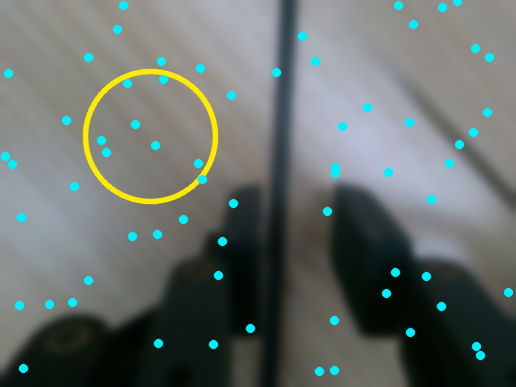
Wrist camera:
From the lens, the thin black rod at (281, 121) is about 113 millimetres away.
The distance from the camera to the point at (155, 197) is 117 millimetres.
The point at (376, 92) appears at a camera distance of 113 millimetres.
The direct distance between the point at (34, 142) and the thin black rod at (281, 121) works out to 83 millimetres.
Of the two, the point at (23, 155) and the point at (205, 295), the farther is the point at (23, 155).
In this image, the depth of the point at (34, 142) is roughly 119 millimetres.
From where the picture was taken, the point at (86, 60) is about 117 millimetres away.
